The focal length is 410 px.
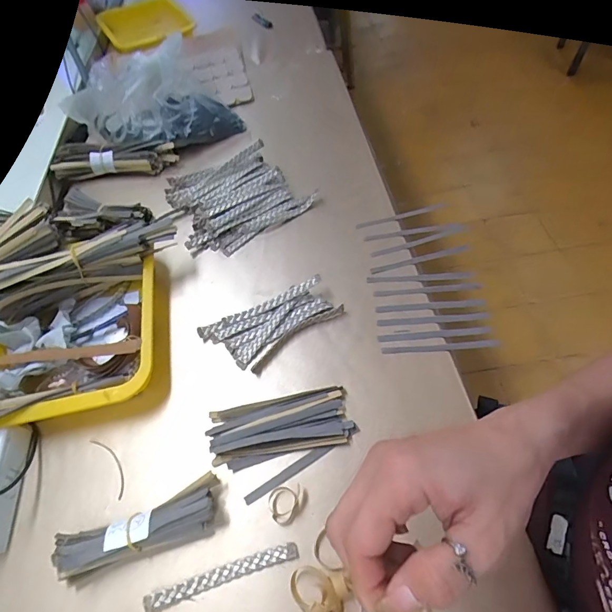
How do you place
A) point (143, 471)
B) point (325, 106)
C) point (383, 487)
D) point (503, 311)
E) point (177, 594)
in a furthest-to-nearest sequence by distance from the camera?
point (503, 311), point (325, 106), point (143, 471), point (177, 594), point (383, 487)

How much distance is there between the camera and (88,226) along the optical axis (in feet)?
1.987

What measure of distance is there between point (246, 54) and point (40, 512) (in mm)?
937

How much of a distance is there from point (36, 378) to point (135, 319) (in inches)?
5.10

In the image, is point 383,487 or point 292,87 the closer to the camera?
point 383,487

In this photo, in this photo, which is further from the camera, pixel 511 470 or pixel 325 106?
pixel 325 106

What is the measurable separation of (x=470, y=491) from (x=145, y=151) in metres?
0.699

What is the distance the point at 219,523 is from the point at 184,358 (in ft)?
0.634

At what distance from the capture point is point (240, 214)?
0.603 metres

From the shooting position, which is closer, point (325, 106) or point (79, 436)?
point (79, 436)

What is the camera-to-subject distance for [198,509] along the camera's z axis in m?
0.372

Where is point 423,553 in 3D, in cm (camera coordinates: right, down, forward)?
(5.2, 11.0, 18.0)

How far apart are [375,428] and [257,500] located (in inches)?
5.47

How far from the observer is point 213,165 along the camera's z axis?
68.8cm

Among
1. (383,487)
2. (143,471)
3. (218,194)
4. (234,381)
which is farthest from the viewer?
(218,194)

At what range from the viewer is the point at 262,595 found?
1.175 ft

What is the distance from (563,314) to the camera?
1344 millimetres

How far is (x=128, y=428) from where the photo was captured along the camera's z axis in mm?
457

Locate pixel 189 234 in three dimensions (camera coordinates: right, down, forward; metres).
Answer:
(-0.173, -0.107, 0.608)

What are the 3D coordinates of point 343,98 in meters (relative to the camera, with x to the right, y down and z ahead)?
(0.072, -0.403, 0.794)

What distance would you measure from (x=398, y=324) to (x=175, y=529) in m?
0.320

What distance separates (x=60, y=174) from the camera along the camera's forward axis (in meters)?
0.697

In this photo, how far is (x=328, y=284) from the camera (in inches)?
20.68
